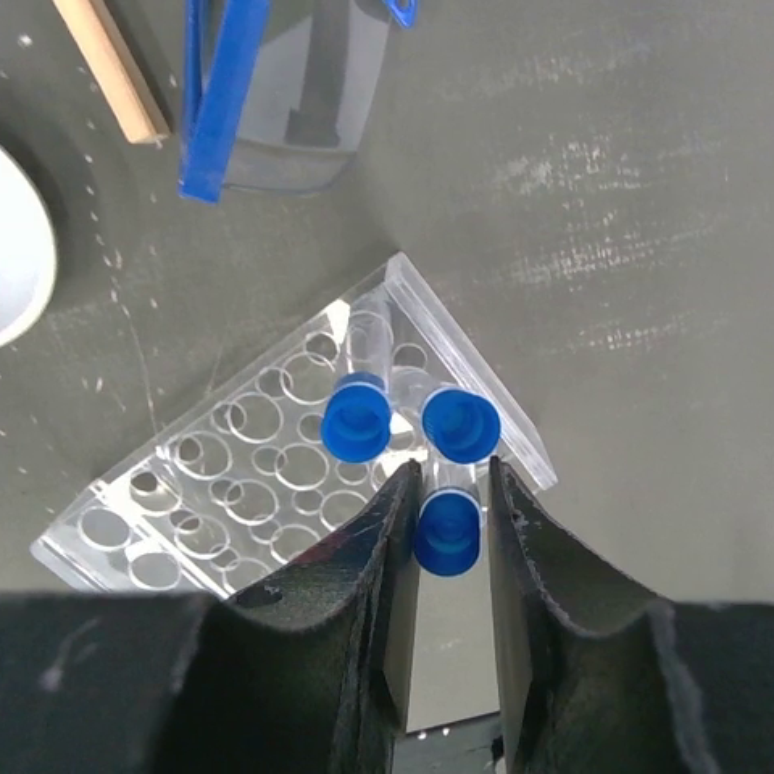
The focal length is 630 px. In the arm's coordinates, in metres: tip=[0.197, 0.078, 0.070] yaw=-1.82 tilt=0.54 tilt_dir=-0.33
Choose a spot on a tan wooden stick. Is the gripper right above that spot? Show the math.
Tan wooden stick: pixel (94, 31)
Going straight down, the gripper lands at: (456, 477)
Error right in the picture: about -0.086 m
Error up in the picture: about 0.100 m
Picture right, in the arm's axes = (cos(yaw), sin(yaw)) = (cos(-1.82), sin(-1.82)) = (-0.247, -0.969)
Picture up, in the arm's axes = (-sin(yaw), cos(yaw)) = (0.969, -0.247)
Move = error right * picture right + error up * picture up = -0.086 * (-0.247, -0.969) + 0.100 * (0.969, -0.247) = (0.118, 0.059) m
Goal = tip + move = (0.197, 0.078) + (0.118, 0.059) = (0.315, 0.137) m
Length of the move = sqrt(0.118^2 + 0.059^2) = 0.132 m
Lined up (within 0.02 m)? 0.132 >= 0.02, so no
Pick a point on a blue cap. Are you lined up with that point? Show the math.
Blue cap: pixel (460, 420)
Going straight down, the gripper lands at: (456, 477)
Error right in the picture: about 0.000 m
Error up in the picture: about 0.025 m
Picture right, in the arm's axes = (cos(yaw), sin(yaw)) = (cos(-1.82), sin(-1.82)) = (-0.247, -0.969)
Picture up, in the arm's axes = (-sin(yaw), cos(yaw)) = (0.969, -0.247)
Move = error right * picture right + error up * picture up = 0.000 * (-0.247, -0.969) + 0.025 * (0.969, -0.247) = (0.024, -0.006) m
Goal = tip + move = (0.197, 0.078) + (0.024, -0.006) = (0.221, 0.072) m
Length of the move = sqrt(0.024^2 + (-0.006)^2) = 0.025 m
Lined up (within 0.02 m)? 0.025 >= 0.02, so no
